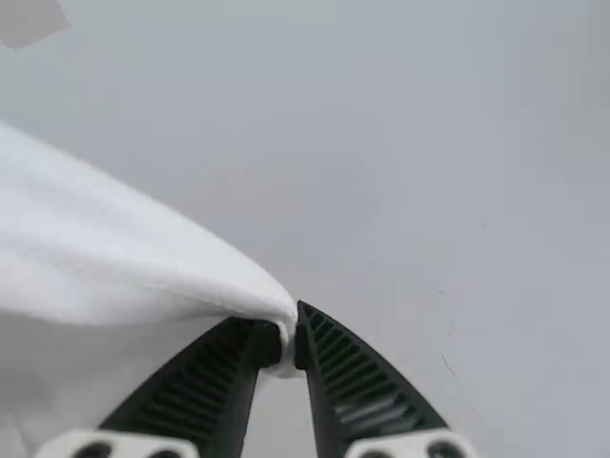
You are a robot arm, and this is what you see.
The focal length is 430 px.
measured depth of the surface at [10, 69]: 262 mm.
